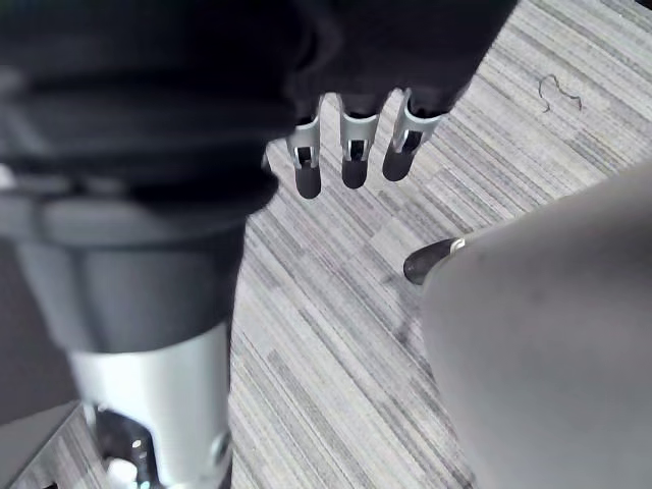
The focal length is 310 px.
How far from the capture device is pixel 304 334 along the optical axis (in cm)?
66.8

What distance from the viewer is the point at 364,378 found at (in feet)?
2.022

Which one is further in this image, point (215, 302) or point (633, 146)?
point (633, 146)

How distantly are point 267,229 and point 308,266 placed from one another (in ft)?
0.454

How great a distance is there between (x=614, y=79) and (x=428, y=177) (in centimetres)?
35.5

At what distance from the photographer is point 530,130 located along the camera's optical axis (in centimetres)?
56.7

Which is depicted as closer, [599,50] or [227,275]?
[227,275]

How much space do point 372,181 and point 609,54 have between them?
1.558ft

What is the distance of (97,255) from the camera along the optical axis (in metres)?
0.056

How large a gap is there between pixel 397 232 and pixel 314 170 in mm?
493

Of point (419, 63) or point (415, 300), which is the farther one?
point (415, 300)

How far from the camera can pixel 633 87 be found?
52.2 centimetres

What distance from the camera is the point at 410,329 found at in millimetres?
595

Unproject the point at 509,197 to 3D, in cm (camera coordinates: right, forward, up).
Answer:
(35.4, 56.5, 10.9)

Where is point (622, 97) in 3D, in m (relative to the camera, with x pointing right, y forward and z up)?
(0.537, 0.526, 0.280)

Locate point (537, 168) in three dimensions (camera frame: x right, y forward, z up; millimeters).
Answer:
(399, 557, 159)

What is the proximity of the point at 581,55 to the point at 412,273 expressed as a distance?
0.505 metres

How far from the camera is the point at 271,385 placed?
0.686 metres

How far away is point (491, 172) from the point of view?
0.579 m

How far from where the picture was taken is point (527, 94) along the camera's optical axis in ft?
1.889

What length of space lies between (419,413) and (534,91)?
641mm
